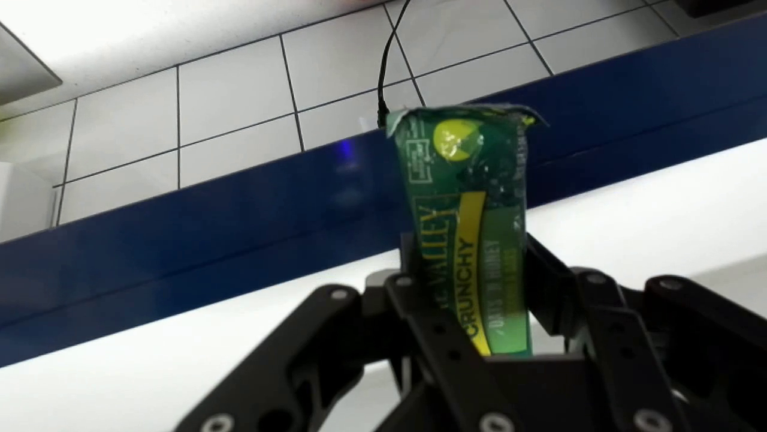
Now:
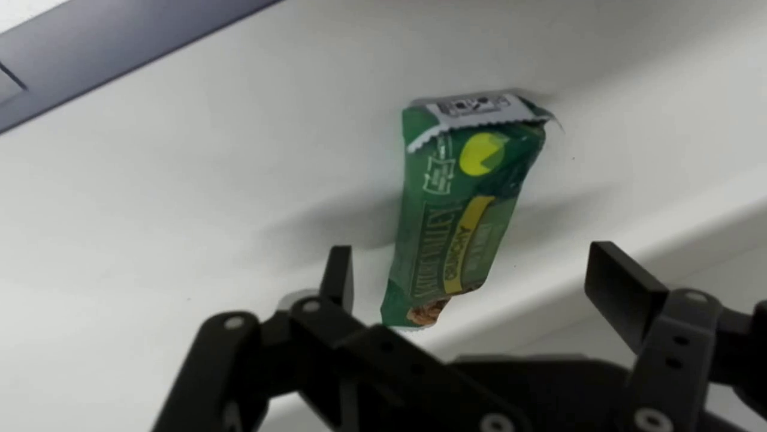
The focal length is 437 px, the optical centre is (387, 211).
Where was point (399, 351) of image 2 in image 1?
on the gripper
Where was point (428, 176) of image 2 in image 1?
moved
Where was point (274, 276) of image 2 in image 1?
hidden
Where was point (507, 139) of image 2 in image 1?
moved
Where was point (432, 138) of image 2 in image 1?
moved
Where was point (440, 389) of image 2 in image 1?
on the gripper
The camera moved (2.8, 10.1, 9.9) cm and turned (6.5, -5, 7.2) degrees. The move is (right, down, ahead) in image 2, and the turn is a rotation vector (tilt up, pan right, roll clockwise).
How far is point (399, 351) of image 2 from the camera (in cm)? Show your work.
Match in image 1: it moves with the camera, so can't triangulate
Depth ≈ 8.8 cm
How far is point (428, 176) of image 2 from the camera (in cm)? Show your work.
Match in image 1: it moved, so can't triangulate
Depth ≈ 13.6 cm
